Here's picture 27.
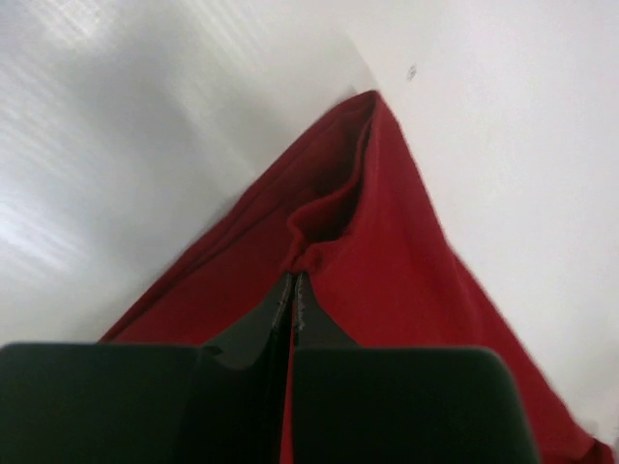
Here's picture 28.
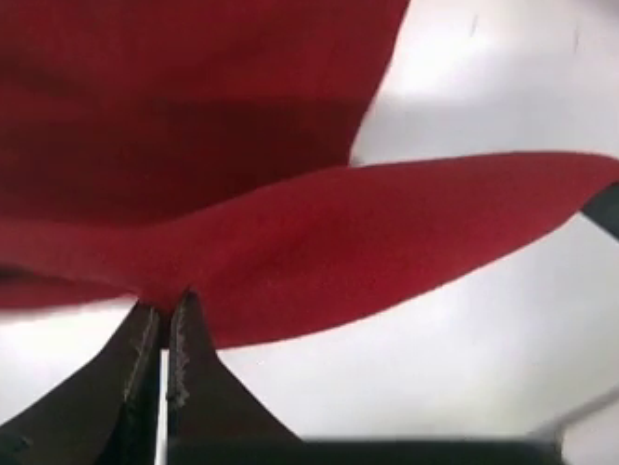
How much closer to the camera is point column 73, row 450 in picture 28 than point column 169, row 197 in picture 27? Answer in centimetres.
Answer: 11.0 cm.
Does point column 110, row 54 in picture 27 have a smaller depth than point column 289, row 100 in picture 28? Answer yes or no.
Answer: Yes.
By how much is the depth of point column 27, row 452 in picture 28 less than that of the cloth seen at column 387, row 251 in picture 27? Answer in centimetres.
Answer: 16.1 cm.
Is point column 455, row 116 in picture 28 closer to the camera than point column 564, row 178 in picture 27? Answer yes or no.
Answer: No.
